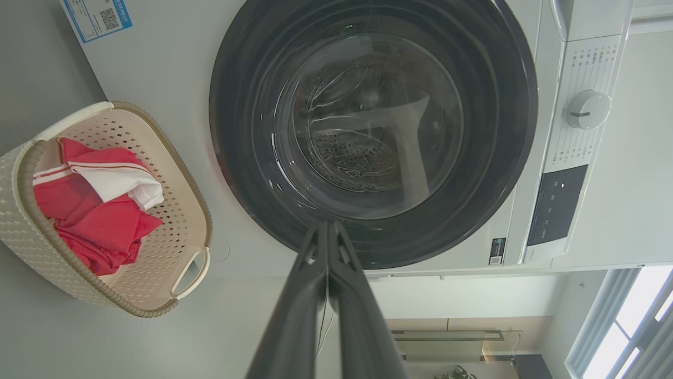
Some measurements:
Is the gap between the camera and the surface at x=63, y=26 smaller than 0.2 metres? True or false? False.
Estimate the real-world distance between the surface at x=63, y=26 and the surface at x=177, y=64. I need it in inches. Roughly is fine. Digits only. 7
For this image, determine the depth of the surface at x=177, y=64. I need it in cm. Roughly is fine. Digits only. 39
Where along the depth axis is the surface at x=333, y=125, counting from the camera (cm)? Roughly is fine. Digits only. 47
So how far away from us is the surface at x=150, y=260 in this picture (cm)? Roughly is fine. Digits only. 46
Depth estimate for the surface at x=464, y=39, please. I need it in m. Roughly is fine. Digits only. 0.35
